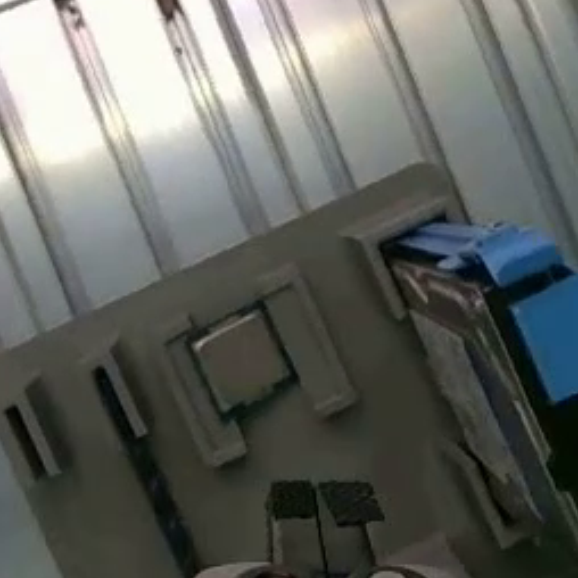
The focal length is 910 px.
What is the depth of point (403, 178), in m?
0.371
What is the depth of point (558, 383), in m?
0.217
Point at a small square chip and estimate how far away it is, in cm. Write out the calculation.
Pixel: (233, 358)
Edges: (221, 320), (261, 400)
Size in pixels = sqrt((261 - 221)^2 + (400 - 320)^2) = 89 px
Physical size ≈ 3.5 cm
Distance = focal length * physical size / size in pixels = 910 * 3.5 / 89 = 35.8 cm
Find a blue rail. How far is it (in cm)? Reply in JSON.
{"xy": [556, 319], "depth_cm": 21.8}
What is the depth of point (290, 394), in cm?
36.5
